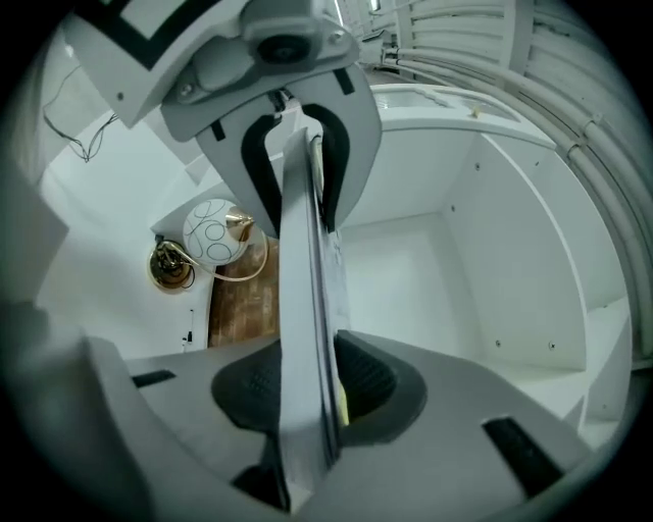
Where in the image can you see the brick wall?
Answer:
Brick wall not visible
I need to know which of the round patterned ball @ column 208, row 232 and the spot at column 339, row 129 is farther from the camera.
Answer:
The round patterned ball @ column 208, row 232
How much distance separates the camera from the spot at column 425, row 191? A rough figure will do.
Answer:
29 centimeters
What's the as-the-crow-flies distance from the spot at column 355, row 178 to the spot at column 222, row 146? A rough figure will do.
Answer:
8 centimeters
